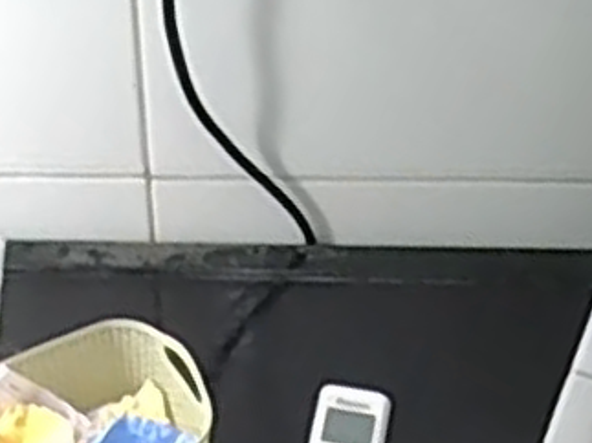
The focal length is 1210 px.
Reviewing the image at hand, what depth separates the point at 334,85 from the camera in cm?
88.3

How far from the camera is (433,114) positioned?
2.985 feet

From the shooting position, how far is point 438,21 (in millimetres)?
867

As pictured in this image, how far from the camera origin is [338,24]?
33.60 inches

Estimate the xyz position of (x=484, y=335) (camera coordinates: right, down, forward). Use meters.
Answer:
(0.141, 0.089, 0.953)

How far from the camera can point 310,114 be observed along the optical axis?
893mm

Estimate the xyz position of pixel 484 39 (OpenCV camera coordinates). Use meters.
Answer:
(0.127, -0.125, 0.881)

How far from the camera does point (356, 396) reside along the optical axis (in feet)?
2.727

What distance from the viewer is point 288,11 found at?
32.85 inches

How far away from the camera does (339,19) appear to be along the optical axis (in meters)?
0.851

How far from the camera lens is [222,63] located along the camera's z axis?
844 mm
